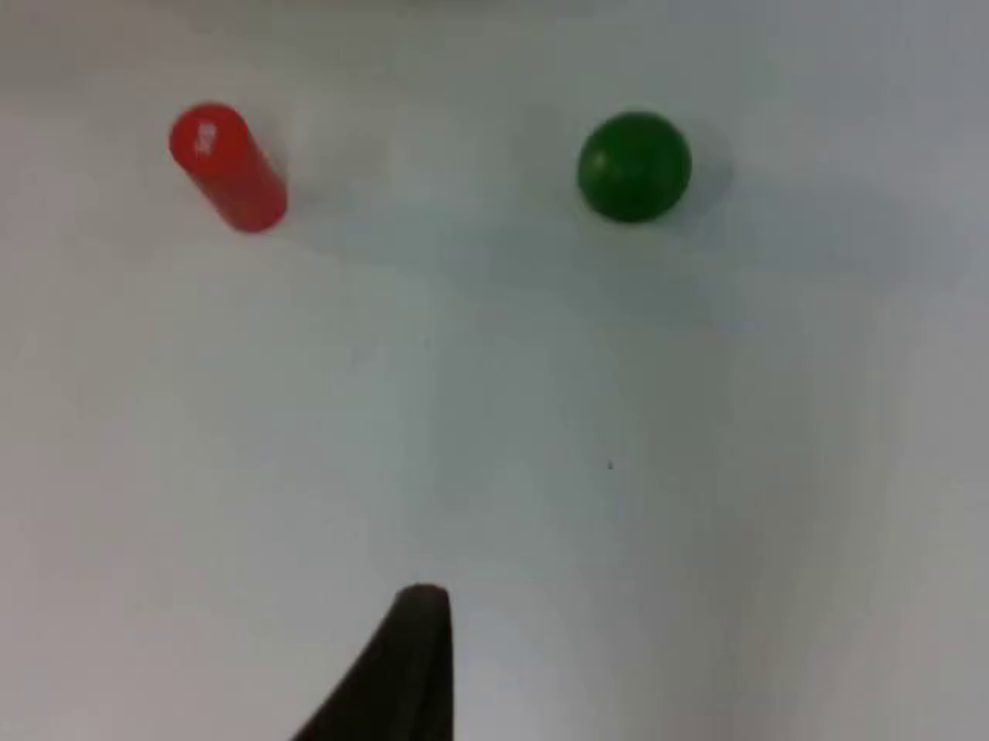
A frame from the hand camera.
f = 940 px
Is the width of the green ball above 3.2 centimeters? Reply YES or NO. YES
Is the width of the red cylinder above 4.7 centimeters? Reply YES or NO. NO
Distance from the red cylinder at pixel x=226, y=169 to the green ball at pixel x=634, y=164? Roughly 15.2 centimeters in a straight line.
